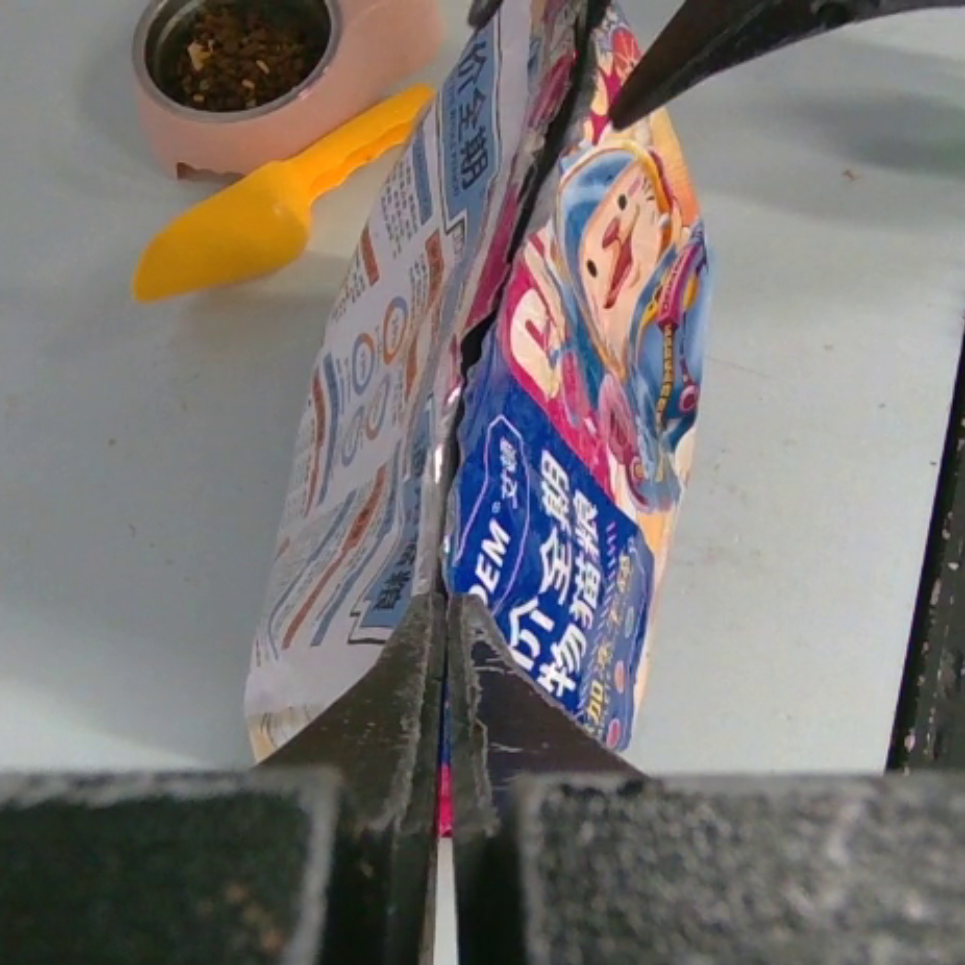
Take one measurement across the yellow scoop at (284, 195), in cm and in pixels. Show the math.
Physical size ≈ 4.5 cm
Opposite edges: (267, 166), (308, 236)
Apparent size = sqrt((308 - 267)^2 + (236 - 166)^2) = 81 px
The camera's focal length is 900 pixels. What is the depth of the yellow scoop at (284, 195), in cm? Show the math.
Distance from the camera = focal length * physical size / apparent size = 900 * 4.5 / 81 = 50.0 cm
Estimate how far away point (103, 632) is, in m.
0.491
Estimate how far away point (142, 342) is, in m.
0.550
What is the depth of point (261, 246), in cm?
52.7
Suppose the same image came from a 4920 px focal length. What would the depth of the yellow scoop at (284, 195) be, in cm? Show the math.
Distance from the camera = focal length * physical size / apparent size = 4920 * 4.5 / 81 = 273.3 cm
